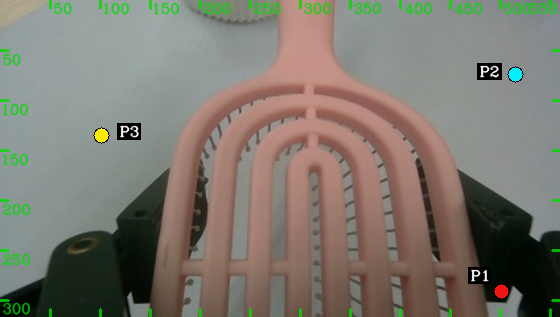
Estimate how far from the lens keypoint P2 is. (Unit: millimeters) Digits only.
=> 255
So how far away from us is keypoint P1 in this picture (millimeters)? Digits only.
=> 63
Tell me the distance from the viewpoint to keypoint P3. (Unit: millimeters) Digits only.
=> 202
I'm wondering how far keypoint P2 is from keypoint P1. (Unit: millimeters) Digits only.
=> 273
